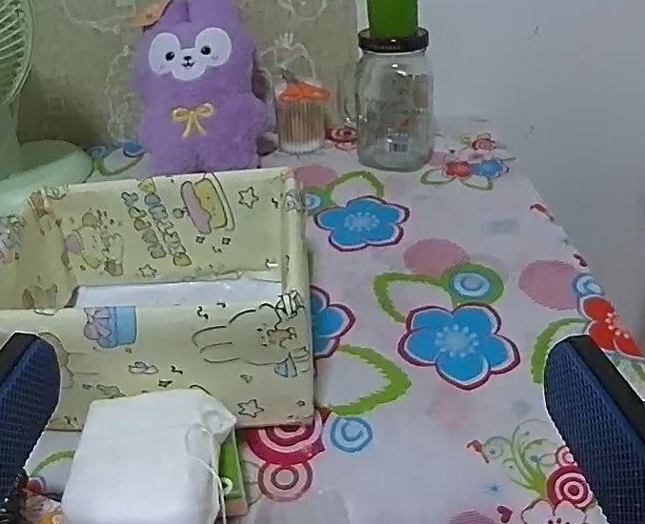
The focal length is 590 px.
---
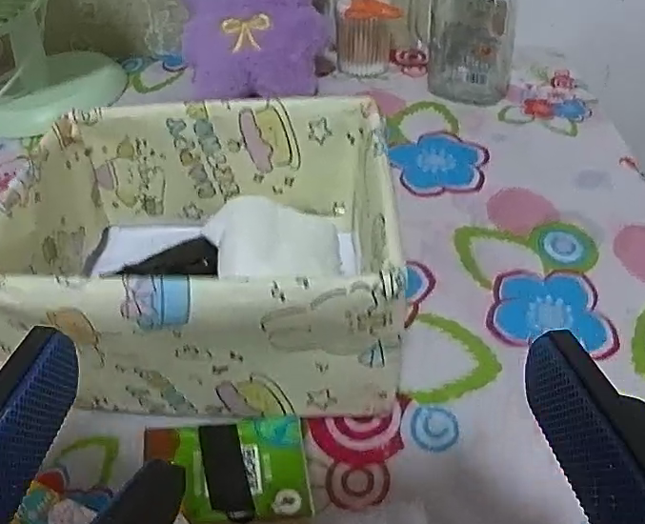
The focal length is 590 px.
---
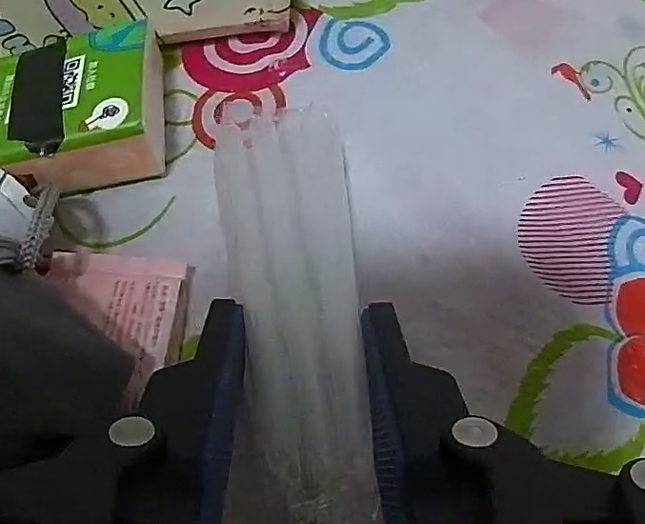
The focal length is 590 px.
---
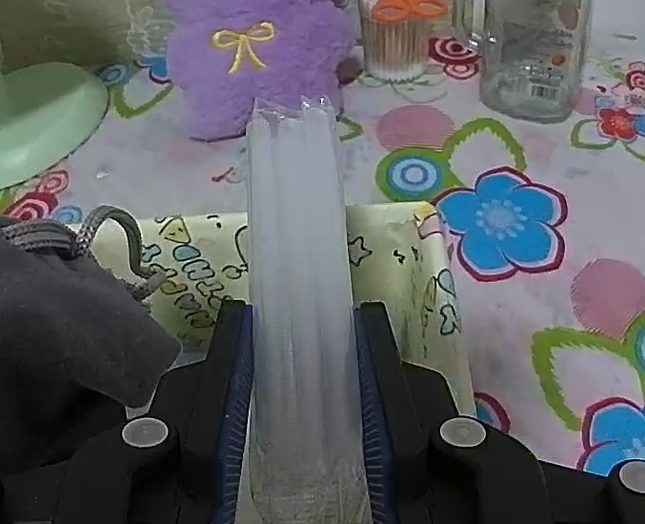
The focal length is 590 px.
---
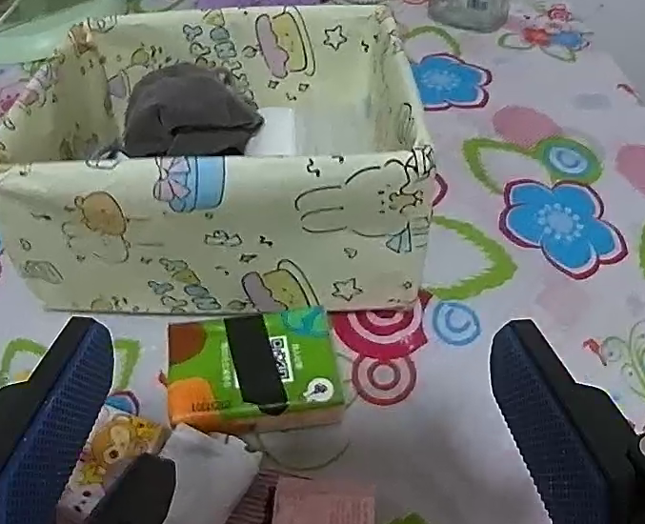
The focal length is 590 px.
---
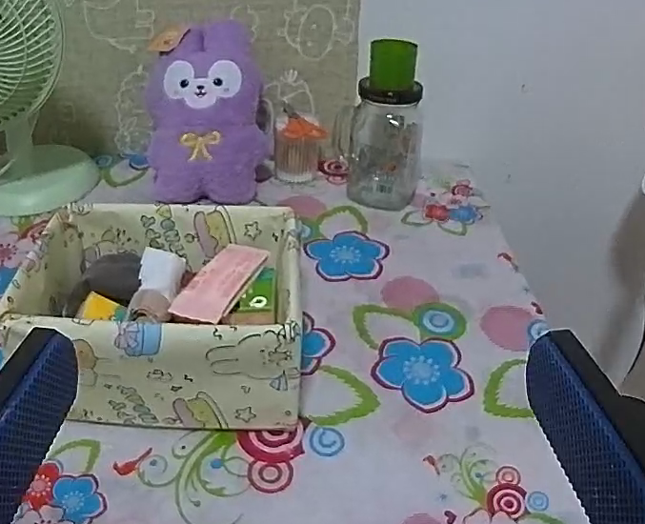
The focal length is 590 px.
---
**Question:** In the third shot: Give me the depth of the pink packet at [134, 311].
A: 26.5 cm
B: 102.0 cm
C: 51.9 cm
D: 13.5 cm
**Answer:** D

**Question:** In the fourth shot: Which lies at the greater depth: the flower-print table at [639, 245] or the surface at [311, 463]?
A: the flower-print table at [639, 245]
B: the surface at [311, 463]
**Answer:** A

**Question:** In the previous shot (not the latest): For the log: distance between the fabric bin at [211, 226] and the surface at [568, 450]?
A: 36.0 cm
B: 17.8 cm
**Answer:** B

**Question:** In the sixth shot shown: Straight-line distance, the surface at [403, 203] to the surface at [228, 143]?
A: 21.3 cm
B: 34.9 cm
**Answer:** A

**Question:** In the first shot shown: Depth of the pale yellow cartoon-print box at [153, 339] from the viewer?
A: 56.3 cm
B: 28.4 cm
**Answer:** B

